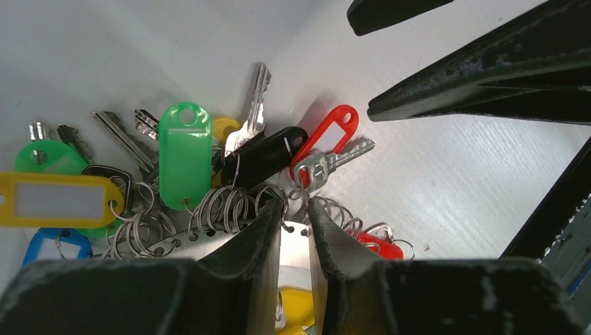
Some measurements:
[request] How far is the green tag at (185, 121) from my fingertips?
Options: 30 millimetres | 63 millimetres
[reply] 63 millimetres
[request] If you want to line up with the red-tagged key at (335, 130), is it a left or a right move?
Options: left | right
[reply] right
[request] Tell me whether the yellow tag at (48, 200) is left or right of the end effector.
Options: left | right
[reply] left
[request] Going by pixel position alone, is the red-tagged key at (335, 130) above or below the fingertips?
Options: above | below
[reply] above
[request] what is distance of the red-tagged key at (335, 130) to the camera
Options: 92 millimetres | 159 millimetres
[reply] 159 millimetres
